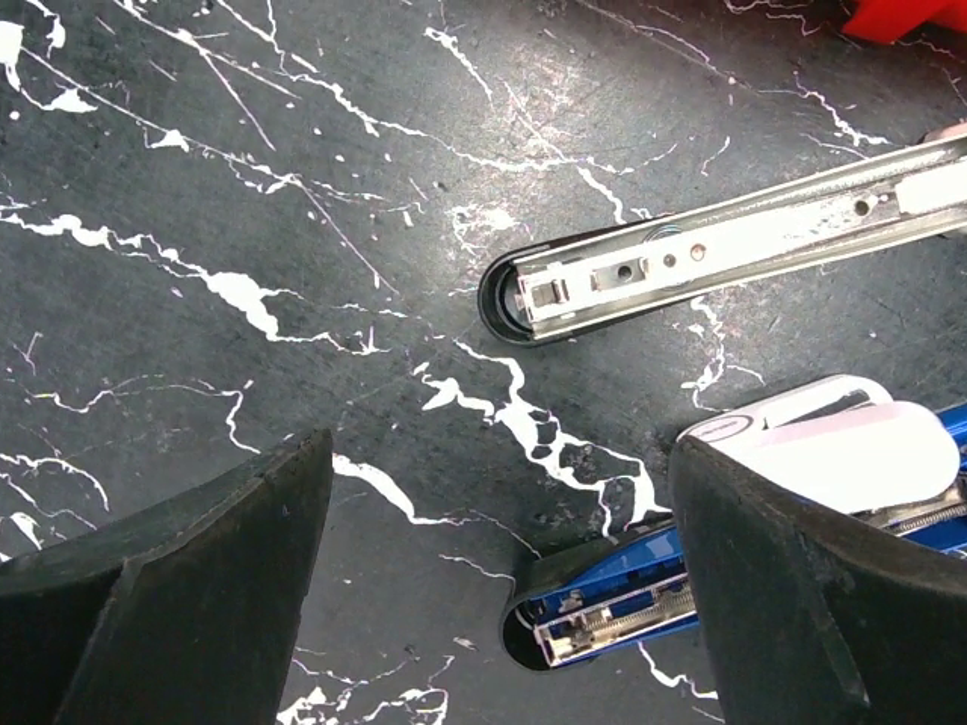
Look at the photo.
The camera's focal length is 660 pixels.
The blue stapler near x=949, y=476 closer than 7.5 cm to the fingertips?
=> no
